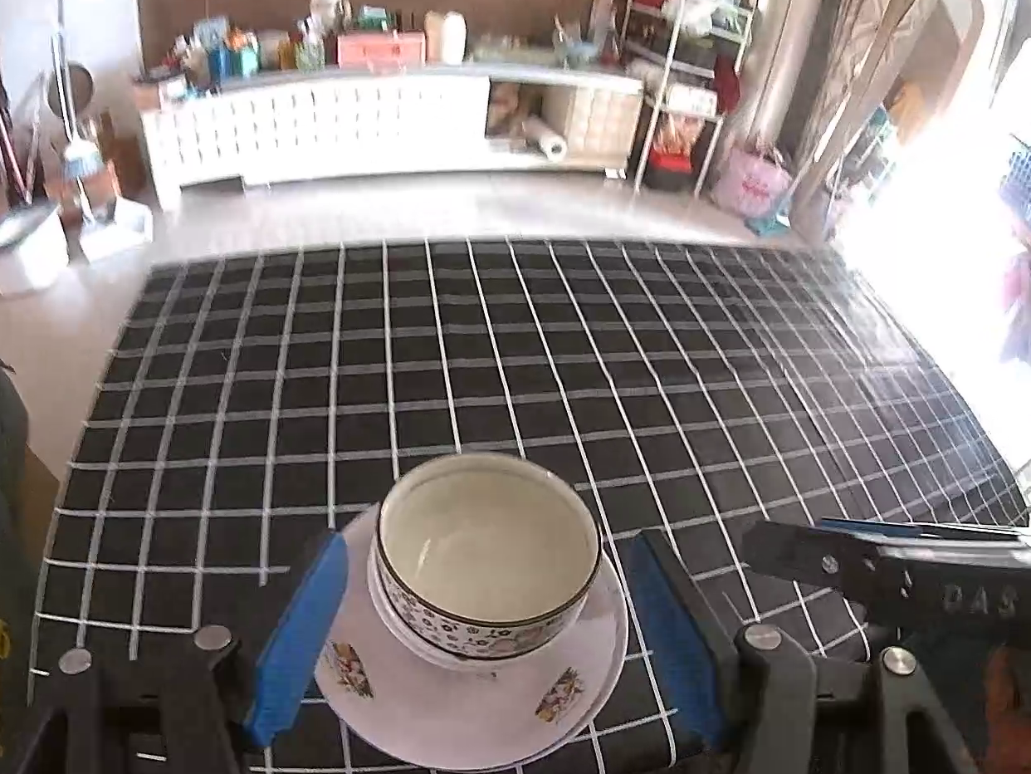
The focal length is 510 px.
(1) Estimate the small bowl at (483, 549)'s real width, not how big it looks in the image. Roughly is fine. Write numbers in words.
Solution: Four inches
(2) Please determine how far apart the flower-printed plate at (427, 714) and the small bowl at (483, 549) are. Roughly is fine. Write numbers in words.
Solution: Four inches
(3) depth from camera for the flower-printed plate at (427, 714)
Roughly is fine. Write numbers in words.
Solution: Ten inches
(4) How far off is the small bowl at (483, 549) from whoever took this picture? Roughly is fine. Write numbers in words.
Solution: Nine inches
